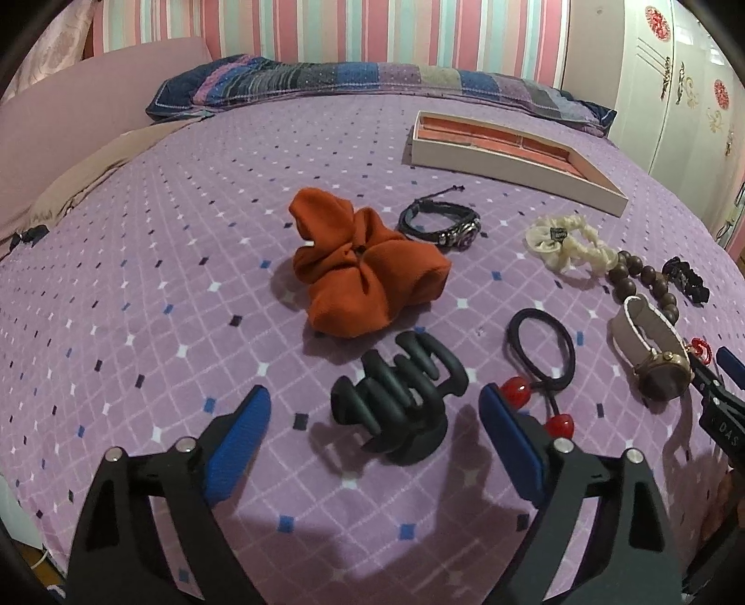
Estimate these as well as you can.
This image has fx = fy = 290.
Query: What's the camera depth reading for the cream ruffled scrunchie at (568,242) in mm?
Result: 178 mm
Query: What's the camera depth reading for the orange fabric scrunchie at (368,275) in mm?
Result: 133 mm
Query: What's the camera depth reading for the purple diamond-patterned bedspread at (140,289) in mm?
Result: 169 mm
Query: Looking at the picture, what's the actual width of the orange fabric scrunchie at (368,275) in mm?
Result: 78 mm
